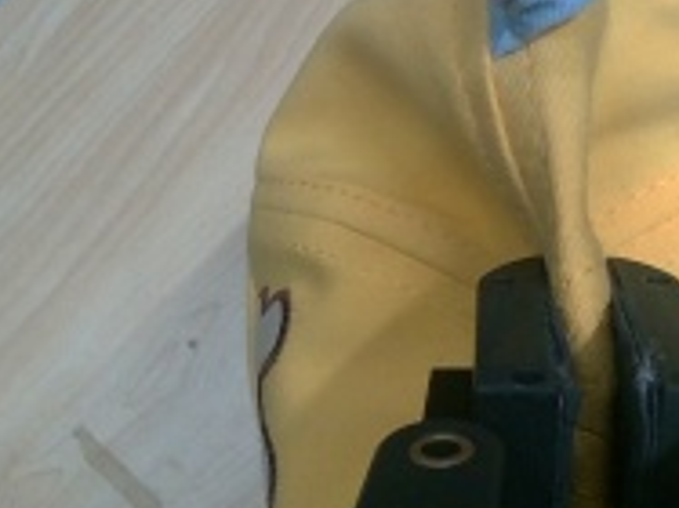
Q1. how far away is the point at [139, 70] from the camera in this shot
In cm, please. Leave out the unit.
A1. 42

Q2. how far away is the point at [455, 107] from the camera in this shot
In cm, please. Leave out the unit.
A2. 11

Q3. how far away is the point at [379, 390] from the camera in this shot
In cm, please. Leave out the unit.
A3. 14

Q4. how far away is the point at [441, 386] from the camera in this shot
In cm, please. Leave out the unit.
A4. 9

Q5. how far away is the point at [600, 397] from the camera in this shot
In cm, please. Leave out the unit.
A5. 9

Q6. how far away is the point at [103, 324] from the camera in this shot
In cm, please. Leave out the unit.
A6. 39

